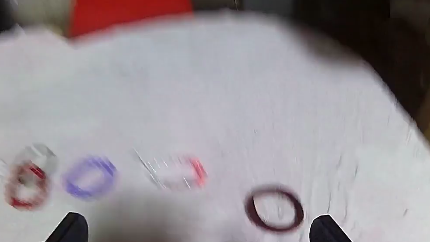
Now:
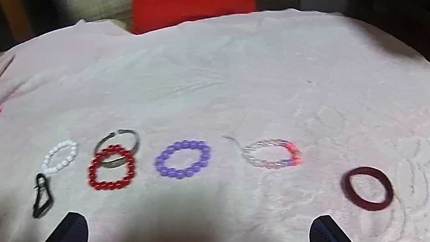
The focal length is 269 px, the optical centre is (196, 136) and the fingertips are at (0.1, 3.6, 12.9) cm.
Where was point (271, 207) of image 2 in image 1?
[169, 230]
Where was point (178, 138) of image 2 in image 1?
[88, 156]
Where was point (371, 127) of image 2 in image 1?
[288, 143]
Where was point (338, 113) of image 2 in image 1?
[253, 129]
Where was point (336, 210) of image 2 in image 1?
[237, 233]
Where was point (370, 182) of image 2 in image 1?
[278, 202]
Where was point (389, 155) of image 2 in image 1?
[304, 173]
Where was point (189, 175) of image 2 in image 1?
[95, 196]
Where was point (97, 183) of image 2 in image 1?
[16, 202]
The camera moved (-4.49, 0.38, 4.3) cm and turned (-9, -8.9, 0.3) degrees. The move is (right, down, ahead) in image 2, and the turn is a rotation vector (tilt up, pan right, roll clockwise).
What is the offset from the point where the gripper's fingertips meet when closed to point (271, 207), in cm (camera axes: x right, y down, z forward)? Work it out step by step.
Same point in image 1: (169, 230)
Lens distortion: too large to triangulate
Depth ≈ 22.6 cm
Right of the camera ≈ 6.6 cm
Down from the camera ≈ 6.4 cm
Offset = (right, down, depth) - fingertips = (6.6, 6.4, 22.6) - (0.1, 3.6, 12.9) = (6.5, 2.8, 9.7) cm
Would closing now pinch that exact spot? no
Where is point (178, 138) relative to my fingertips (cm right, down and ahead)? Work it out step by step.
Same point in image 1: (88, 156)
Lens distortion: too large to triangulate
Depth ≈ 31.8 cm
Right of the camera = (x - centre x) × depth / focal length = (178 - 196) × 31.8 / 269 = -2.1 cm
Down from the camera = (y - centre y) × depth / focal length = (138 - 136) × 31.8 / 269 = 0.2 cm
Offset = (right, down, depth) - fingertips = (-2.1, 0.2, 31.8) - (0.1, 3.6, 12.9) = (-2.2, -3.4, 18.9) cm
Would closing now pinch that exact spot? no
